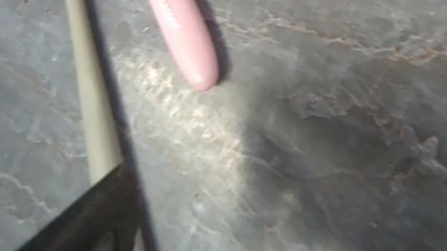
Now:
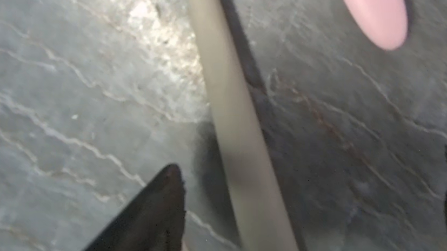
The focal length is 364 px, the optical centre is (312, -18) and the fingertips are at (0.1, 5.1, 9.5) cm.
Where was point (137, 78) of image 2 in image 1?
[47, 125]
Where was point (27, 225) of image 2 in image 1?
out of view
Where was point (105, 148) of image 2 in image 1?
[24, 180]
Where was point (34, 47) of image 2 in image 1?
out of view
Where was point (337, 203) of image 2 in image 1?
[180, 222]
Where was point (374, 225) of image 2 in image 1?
[208, 241]
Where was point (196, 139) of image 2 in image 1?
[83, 170]
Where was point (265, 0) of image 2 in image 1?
[130, 61]
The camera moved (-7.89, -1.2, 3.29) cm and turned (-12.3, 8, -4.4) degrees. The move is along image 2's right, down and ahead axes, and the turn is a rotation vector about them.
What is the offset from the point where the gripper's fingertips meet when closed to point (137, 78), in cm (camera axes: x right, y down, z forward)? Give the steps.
In image 1: (47, 125)
Lens distortion: small
Corrected for the turn = (47, 125) rotated by (12.3, -8, 4.4) degrees = (-30, 29)
Shift in x = -30 − 137 = -167 px
Pixels from centre = -30 − 312 = -342 px
Depth = (focal length × move right − pixels from centre × move ahead) / shift = (364 × (-7.89) − (-342) × 3.29) / (-167) = (-2871.96 − (-1125.18)) / (-167) = -1746.78 / (-167) = 10.5 cm
Right of the camera = (x − centre x) × depth / focal length = (137 − 312) × 10.5 / 364 = -5.0 cm
Down from the camera = (y − centre y) × depth / focal length = (78 − (-18)) × 10.5 / 364 = 2.8 cm
From the fingertips = (right, down, depth) − fingertips = (-5.0, 2.8, 10.5) − (0.1, 5.1, 9.5) = (-5.1, -2.3, 1.0) cm
If I closed now, would that point be between the fingertips? no
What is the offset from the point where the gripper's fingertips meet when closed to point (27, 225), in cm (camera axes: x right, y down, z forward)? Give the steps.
In image 1: out of view, so can't triangulate
Estimated depth ≈ 10.8 cm
Right of the camera ≈ -8.5 cm
Down from the camera ≈ 6.8 cm
From the fingertips = (right, down, depth) − fingertips = (-8.5, 6.8, 10.8) − (0.1, 5.1, 9.5) = (-8.6, 1.7, 1.3) cm
If I closed now, would that point be between the fingertips? no
